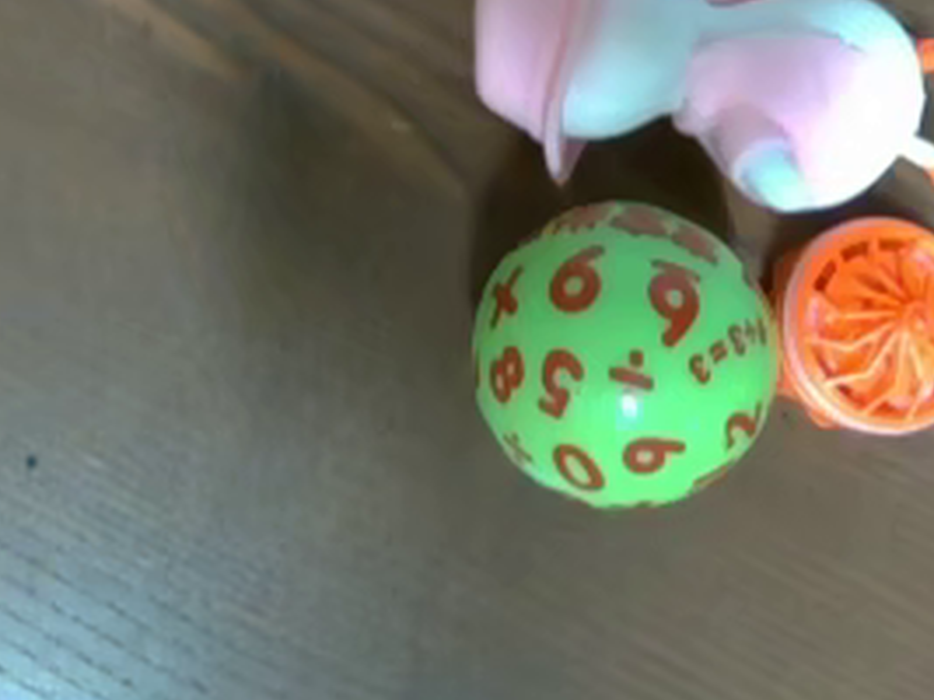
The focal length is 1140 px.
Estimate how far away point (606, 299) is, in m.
0.223
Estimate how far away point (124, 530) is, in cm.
26.6
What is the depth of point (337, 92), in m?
0.285
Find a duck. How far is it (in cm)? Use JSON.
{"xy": [778, 64], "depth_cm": 25.0}
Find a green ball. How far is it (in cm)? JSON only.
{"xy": [620, 344], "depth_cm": 22.0}
